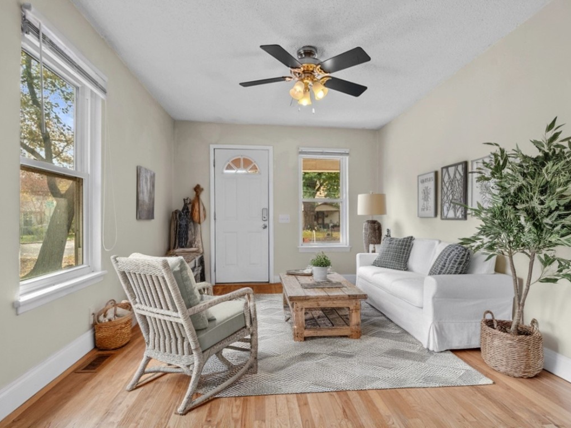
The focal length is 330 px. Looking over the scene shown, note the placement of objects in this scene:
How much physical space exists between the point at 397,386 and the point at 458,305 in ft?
2.87

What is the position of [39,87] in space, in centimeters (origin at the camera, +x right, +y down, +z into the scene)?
(-160, -82, 219)

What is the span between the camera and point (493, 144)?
220cm

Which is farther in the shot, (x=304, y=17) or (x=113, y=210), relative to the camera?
(x=113, y=210)

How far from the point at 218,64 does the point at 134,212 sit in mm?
1728

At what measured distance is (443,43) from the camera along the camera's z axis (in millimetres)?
2789

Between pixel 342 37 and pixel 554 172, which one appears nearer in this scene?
pixel 554 172

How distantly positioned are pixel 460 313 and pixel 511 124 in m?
1.58

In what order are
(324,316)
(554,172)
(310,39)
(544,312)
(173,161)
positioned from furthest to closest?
1. (173,161)
2. (324,316)
3. (310,39)
4. (544,312)
5. (554,172)

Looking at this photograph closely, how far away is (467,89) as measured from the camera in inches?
125

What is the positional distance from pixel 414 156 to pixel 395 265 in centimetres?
150

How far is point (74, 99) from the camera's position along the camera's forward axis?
2604 mm

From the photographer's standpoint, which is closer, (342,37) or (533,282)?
(533,282)

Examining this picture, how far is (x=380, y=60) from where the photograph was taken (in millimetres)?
3079

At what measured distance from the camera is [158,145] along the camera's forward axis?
14.4 ft

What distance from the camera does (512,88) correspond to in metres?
2.60

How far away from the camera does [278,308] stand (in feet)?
12.6

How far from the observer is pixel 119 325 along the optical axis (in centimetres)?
272

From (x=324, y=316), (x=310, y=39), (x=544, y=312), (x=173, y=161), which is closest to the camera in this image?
(x=544, y=312)

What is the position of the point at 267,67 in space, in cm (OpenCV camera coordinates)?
(-18, -144, 326)

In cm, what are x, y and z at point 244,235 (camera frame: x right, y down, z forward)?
(-65, 34, 526)

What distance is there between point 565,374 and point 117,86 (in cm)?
418

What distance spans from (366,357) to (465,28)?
2.69 m
